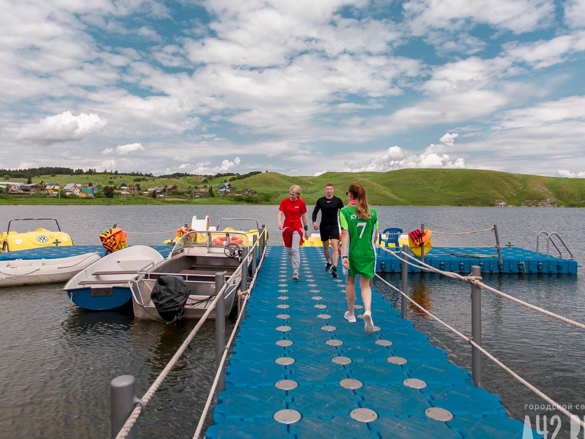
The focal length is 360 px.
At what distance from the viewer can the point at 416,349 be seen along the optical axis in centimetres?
556

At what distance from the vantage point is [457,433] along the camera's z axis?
3.42m

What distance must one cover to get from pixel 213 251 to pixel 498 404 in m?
10.9

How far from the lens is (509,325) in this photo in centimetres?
1097

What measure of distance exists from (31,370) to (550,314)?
924 cm

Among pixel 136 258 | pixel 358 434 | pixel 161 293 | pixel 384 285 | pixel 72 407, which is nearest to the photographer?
pixel 358 434

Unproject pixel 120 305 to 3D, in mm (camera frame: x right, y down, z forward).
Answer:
(-5266, 2632, 10956)

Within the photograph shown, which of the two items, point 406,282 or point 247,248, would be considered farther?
point 247,248

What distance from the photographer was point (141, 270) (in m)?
10.4

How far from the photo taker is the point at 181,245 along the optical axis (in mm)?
13271

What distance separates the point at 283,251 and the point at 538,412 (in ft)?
40.0

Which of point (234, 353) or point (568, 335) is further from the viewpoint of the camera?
point (568, 335)

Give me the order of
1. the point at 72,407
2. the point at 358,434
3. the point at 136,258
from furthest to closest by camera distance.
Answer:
the point at 136,258 → the point at 72,407 → the point at 358,434

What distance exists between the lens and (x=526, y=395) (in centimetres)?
685

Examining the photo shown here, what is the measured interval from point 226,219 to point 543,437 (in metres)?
14.5

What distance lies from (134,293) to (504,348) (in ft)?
32.2

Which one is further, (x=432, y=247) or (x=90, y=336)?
(x=432, y=247)

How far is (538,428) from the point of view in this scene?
234 inches

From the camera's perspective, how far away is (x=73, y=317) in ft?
36.7

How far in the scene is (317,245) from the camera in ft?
66.6

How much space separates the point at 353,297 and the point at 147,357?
17.0ft

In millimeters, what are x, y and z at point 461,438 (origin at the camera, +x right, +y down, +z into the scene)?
(1575, 2046, 3351)

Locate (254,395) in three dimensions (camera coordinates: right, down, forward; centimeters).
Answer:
(-44, 204, 413)
